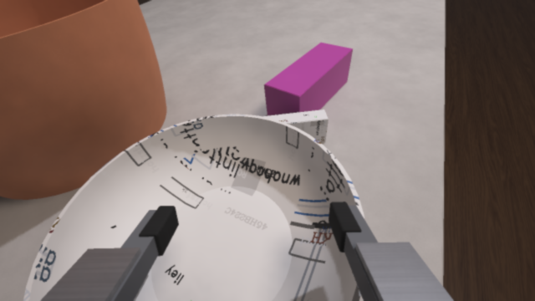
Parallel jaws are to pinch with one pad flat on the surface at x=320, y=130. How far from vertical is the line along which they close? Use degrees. 90 degrees
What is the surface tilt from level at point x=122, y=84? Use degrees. 83 degrees
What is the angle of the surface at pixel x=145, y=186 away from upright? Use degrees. 41 degrees
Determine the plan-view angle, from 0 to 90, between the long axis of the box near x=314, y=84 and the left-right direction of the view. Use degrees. 52 degrees
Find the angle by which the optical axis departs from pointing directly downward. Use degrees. 44 degrees
